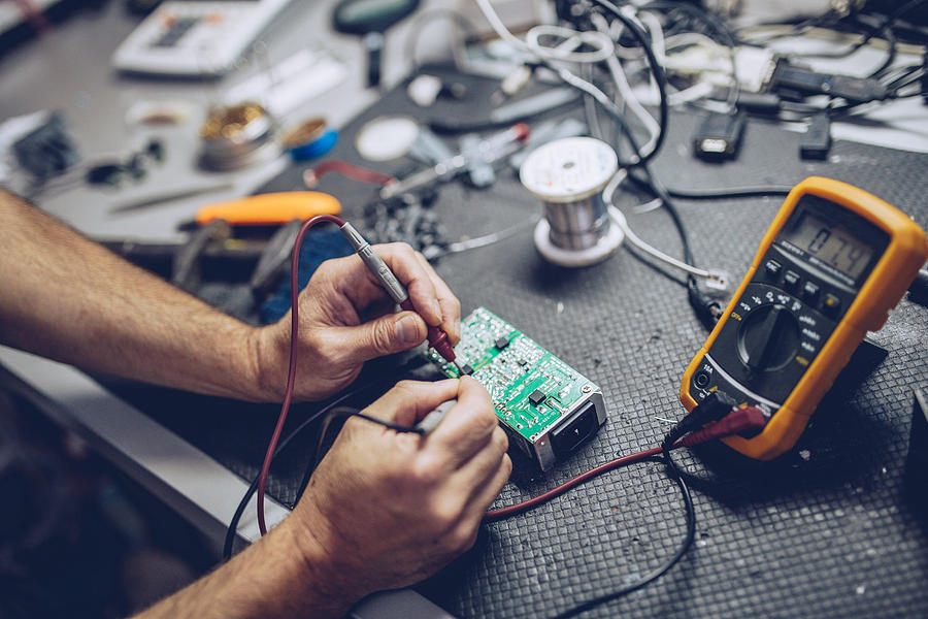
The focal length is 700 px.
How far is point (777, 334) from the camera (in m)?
0.402
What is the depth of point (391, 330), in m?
0.453
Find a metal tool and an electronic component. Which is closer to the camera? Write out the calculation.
Metal tool: at (465, 161), depth: about 65.2 cm
Electronic component: at (527, 388), depth: about 44.1 cm
Compare the depths: 44.1 < 65.2
Closer to the camera: electronic component
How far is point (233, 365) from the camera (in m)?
0.504
